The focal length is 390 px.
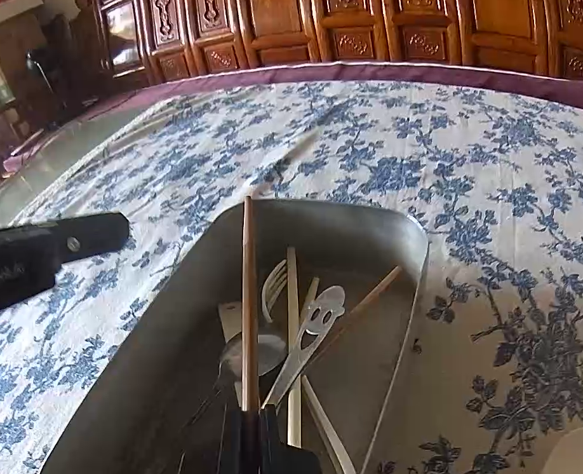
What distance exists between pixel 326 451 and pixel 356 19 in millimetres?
1218

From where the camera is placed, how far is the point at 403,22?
40.18 inches

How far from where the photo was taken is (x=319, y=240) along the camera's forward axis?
23.6 cm

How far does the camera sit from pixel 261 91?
0.609 m

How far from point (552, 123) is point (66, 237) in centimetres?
51.3

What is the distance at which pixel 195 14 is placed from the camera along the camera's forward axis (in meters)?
1.271

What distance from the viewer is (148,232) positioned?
33.5 centimetres

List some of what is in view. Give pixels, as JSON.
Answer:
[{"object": "brown chopstick", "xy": [249, 298]}]

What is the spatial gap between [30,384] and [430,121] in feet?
1.529

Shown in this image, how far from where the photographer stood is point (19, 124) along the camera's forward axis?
4.447ft

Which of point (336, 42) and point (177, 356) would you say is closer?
point (177, 356)

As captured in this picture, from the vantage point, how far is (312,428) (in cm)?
16.8

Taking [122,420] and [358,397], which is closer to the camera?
[122,420]

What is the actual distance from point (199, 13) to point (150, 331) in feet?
4.681

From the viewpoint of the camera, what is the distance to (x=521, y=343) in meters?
0.186

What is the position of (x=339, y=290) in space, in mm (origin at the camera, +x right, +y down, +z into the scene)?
(23, 26, 188)

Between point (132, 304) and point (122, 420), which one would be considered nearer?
point (122, 420)

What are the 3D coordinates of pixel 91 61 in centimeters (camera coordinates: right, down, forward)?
(-89.1, -88.5, 155.3)
